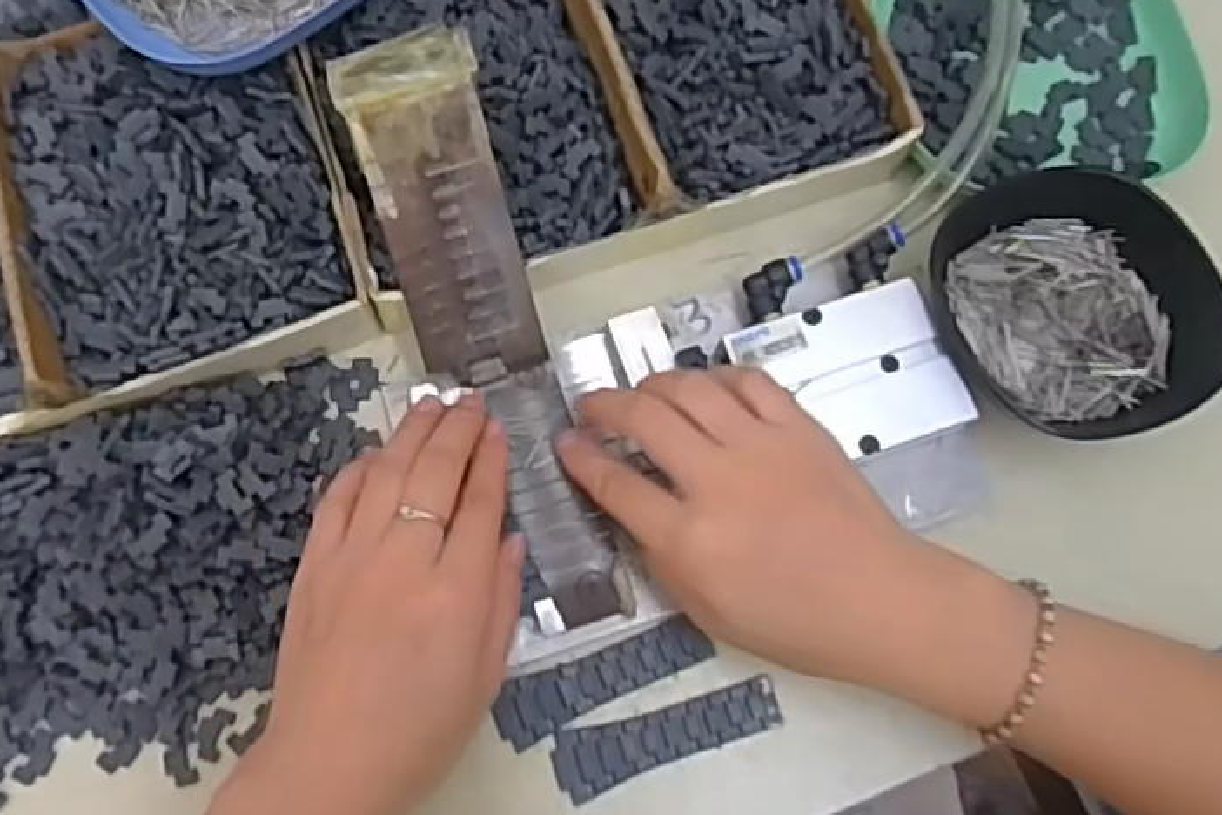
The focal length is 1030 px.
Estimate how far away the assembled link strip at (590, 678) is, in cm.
39.2
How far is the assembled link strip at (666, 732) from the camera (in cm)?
38.3
